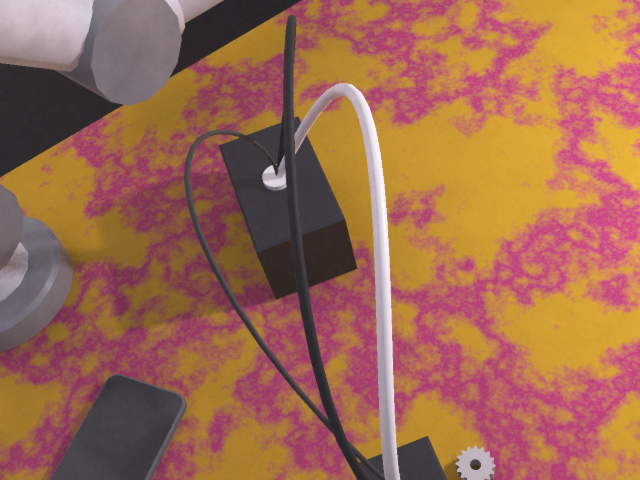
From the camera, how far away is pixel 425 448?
0.478m

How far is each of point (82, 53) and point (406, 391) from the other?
40.0 centimetres

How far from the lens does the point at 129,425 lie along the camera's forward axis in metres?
0.636

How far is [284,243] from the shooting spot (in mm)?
631

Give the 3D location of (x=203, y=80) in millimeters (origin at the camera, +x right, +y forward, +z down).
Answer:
(-129, 871, -177)

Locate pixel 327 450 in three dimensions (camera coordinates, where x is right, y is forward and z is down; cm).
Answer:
(0.6, 60.5, 16.2)

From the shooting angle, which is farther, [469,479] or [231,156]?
[231,156]

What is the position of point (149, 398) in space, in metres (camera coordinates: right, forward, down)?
(-0.141, 0.647, 0.131)

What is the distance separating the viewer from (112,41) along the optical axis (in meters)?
0.688

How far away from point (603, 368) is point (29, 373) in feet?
1.581

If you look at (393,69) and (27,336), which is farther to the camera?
(393,69)

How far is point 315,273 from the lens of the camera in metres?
0.678

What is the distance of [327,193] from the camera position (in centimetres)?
64.8

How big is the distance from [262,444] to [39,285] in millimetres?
252

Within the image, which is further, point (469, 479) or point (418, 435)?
point (418, 435)

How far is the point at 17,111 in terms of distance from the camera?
91.97 inches

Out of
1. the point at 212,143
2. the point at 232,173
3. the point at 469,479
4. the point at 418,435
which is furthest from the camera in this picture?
the point at 212,143

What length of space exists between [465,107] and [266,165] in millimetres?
228

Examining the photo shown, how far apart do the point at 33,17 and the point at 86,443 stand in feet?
1.126

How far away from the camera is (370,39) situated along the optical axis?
0.863 metres

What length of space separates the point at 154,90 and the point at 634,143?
45.3cm

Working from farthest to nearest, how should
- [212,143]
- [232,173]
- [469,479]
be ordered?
[212,143] > [232,173] > [469,479]

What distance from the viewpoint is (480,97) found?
2.581 feet
